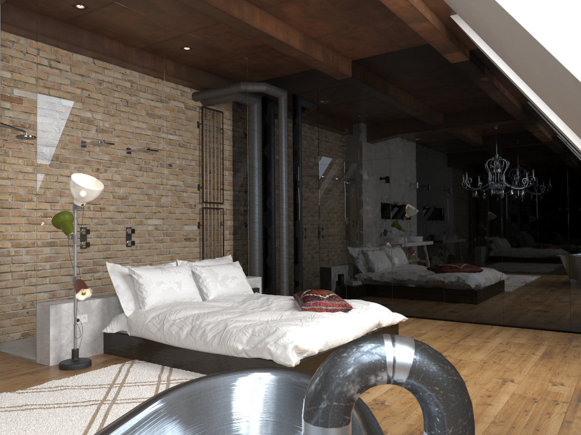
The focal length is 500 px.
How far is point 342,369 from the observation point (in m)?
0.96

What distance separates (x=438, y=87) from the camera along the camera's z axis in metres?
6.08

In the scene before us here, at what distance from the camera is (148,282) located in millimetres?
4514

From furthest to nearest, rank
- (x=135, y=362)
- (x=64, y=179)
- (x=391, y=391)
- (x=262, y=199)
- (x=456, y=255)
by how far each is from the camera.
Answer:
(x=262, y=199) → (x=456, y=255) → (x=64, y=179) → (x=135, y=362) → (x=391, y=391)

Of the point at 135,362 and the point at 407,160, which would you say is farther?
the point at 407,160

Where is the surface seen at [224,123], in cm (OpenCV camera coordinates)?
(-82, -116, 624)

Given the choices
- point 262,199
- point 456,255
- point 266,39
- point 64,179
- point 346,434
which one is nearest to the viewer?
point 346,434

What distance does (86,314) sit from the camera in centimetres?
440

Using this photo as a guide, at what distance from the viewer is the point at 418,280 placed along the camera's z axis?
20.3 feet

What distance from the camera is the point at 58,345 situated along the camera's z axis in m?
4.18

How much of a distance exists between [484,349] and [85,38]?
4646mm

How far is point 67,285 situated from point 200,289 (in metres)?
1.26

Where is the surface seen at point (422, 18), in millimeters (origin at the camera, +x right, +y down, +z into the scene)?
(1236, -1864, 4716)

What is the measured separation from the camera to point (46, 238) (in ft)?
14.2

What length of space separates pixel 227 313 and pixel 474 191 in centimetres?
331

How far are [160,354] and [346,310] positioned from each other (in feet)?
5.18

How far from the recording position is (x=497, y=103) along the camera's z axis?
570 cm

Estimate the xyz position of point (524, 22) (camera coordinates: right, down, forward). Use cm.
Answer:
(40, -33, 86)

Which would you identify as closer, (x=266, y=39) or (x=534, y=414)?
(x=534, y=414)

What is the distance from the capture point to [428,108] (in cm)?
615

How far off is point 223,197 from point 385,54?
9.14ft

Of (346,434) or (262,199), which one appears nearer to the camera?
(346,434)

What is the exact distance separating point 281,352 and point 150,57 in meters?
3.55
